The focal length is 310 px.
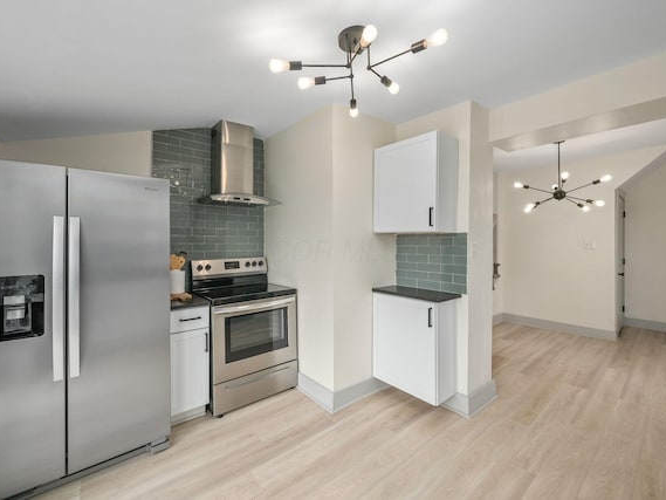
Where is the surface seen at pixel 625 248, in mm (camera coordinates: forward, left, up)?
(5003, -4616, 20)

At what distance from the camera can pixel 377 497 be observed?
167 cm

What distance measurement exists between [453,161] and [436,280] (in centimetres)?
100

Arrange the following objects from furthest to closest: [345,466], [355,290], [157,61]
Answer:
[355,290] > [345,466] > [157,61]

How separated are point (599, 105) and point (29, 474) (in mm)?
4016

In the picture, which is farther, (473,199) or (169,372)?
(473,199)

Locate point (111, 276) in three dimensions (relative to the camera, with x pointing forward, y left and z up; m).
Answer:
(1.76, 1.30, -0.16)

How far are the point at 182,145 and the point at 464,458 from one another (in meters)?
3.30

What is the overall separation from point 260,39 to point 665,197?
6.06 meters

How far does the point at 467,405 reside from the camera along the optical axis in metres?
2.44

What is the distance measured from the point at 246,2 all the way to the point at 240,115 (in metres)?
1.41

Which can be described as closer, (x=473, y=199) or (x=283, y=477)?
(x=283, y=477)

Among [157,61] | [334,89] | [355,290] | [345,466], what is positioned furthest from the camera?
[355,290]

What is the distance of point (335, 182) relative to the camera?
251 cm

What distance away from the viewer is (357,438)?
2.16m

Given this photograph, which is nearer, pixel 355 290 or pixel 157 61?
pixel 157 61

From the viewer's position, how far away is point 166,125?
2603 millimetres

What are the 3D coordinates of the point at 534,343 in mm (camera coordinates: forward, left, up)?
(4190, -2680, -1250)

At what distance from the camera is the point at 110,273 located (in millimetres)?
1754

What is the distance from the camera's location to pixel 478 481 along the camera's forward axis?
1788 millimetres

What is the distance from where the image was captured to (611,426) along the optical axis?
2320mm

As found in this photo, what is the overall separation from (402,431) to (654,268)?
508cm

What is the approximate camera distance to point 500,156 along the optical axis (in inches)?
166
